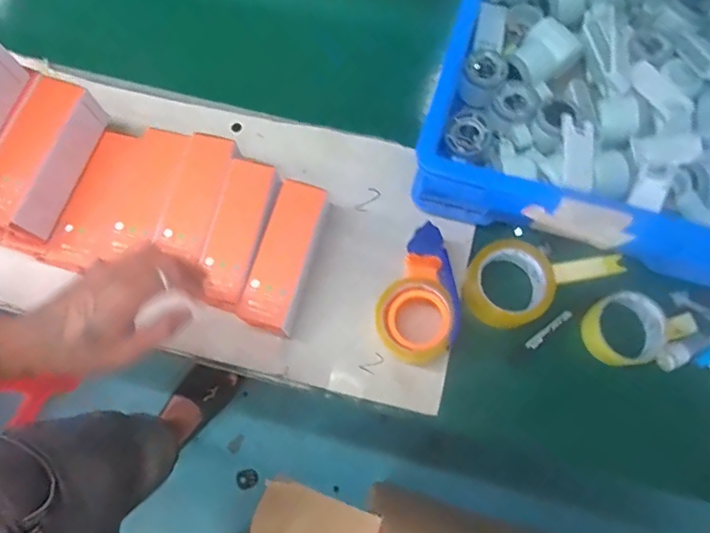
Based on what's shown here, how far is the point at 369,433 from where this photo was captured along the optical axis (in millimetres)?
1302

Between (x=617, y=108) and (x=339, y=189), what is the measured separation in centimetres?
37.6

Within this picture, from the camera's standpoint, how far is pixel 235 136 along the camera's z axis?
712 millimetres

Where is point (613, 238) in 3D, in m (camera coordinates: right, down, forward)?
(0.317, -0.034, 0.636)

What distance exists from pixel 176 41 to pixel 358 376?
65.6 centimetres

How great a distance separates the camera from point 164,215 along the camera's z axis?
62.5 centimetres

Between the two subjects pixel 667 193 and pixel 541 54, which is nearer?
pixel 667 193

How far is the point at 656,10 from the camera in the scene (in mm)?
735

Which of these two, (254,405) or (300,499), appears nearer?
(300,499)

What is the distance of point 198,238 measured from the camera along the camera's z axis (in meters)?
0.617

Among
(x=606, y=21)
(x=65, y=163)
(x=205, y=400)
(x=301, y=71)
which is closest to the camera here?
(x=65, y=163)

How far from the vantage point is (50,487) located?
0.545 meters

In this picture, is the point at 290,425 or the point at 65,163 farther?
the point at 290,425

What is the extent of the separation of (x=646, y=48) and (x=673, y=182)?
198 mm

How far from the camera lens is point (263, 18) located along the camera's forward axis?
36.91 inches

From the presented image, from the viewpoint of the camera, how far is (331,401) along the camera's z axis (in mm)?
1335

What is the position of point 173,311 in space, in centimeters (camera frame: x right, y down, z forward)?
(-16.3, 4.0, 46.6)

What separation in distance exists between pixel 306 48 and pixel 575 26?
0.497 m

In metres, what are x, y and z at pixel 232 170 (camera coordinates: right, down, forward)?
(-0.151, -0.118, 0.639)

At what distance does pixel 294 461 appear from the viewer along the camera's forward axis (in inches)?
51.66

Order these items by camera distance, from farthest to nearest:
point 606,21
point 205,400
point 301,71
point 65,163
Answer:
point 205,400, point 301,71, point 606,21, point 65,163

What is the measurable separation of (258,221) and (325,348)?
0.571 feet

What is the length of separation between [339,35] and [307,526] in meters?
0.853
